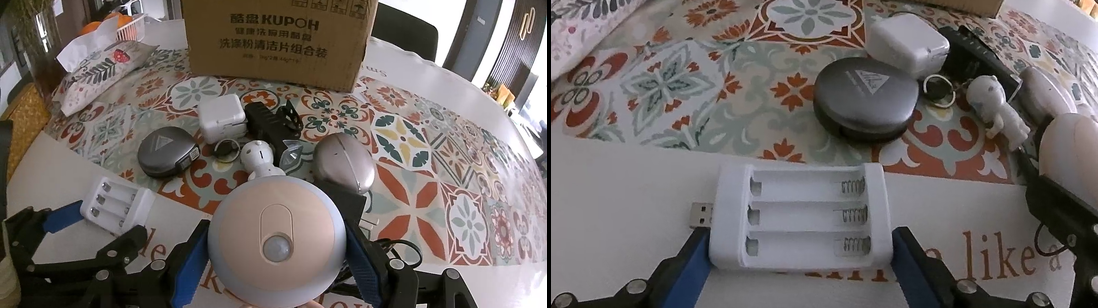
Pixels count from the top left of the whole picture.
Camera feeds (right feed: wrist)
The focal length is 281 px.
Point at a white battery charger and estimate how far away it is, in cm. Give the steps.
Location: (801, 217)
Edge pixels: (708, 215), (890, 219)
Size in the image = sqrt((890 - 708)**2 + (219 - 215)**2) = 182 px
True size ~ 7.6 cm
Distance from the camera = focal length * true size / size in the image = 281 * 7.6 / 182 = 11.7 cm
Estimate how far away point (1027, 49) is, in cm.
21.5
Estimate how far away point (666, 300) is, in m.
0.066
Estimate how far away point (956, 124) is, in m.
0.157
